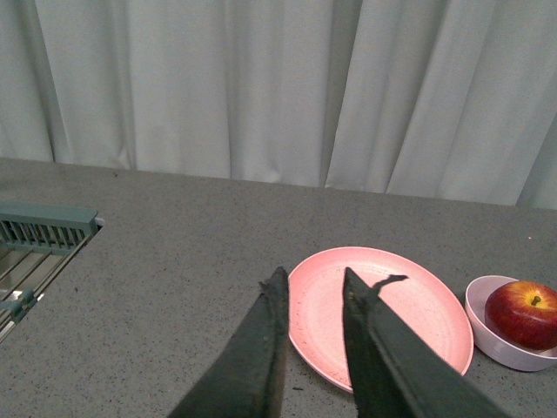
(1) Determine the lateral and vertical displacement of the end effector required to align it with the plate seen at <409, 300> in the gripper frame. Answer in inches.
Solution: 6.7 in to the right, then 10.6 in down
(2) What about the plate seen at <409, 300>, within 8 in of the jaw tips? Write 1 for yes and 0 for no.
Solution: 0
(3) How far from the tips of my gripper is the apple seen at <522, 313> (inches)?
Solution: 15.4 in
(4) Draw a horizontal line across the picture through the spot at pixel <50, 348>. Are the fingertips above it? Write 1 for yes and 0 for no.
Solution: 1
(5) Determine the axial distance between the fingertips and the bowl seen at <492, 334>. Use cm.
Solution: 18.5 cm
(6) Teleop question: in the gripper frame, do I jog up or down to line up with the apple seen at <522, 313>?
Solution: down
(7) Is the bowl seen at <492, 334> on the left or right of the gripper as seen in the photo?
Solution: right
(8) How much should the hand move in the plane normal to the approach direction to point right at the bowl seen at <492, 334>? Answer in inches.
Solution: 9.0 in to the right, then 9.5 in down
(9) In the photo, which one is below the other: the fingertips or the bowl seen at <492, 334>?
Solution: the bowl seen at <492, 334>
